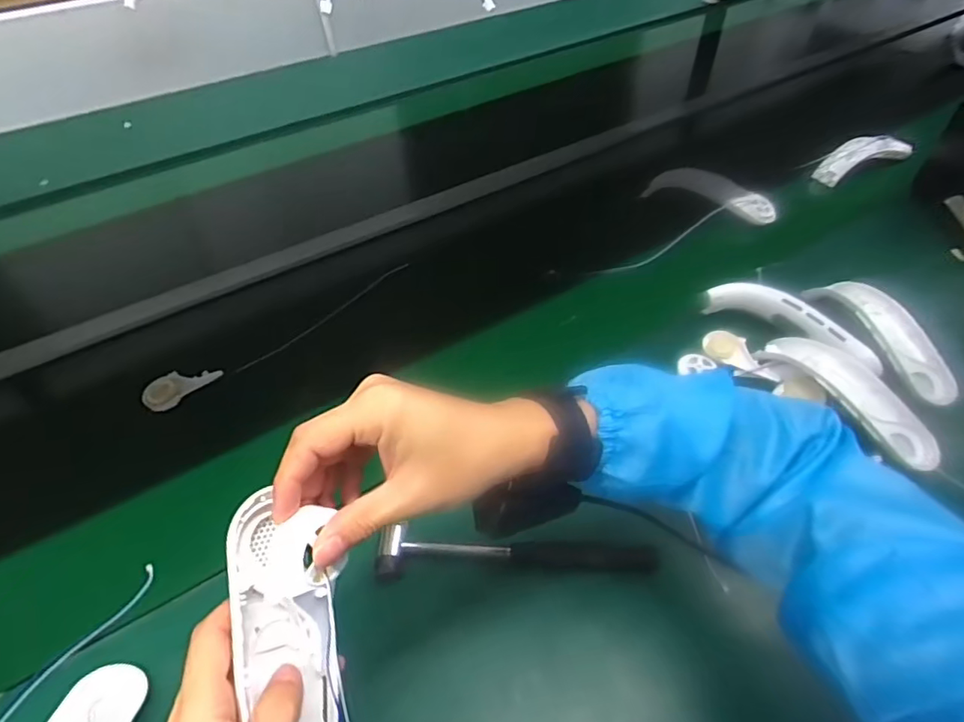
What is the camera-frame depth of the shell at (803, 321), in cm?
65.5
